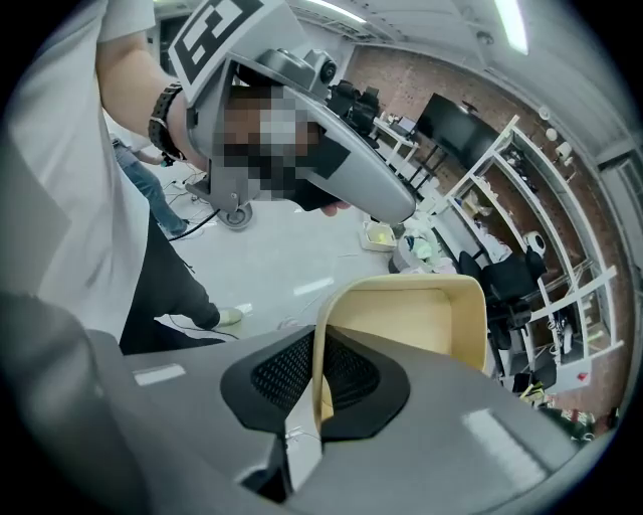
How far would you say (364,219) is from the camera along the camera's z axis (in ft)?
5.00

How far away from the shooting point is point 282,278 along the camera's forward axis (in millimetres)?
962

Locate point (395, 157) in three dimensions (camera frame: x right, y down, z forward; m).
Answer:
(1.416, -1.880, 2.478)

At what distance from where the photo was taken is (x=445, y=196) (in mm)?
1568

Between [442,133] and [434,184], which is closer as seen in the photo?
[442,133]

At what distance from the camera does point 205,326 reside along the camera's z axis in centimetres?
61.2

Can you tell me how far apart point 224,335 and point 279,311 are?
34.4 cm

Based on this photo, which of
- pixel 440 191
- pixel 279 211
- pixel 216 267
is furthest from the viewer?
pixel 440 191

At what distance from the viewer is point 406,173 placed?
95.64 inches

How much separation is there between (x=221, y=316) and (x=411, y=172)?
3308 mm

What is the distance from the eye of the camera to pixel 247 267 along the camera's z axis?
91.3 centimetres

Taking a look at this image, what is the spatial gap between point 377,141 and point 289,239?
305.8 centimetres

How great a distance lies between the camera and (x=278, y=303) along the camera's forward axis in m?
0.88

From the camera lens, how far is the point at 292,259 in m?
1.05

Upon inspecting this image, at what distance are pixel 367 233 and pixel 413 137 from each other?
232.2 centimetres

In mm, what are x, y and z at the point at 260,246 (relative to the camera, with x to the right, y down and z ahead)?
(-429, -51, 1010)

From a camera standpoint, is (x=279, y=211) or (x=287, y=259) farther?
(x=279, y=211)
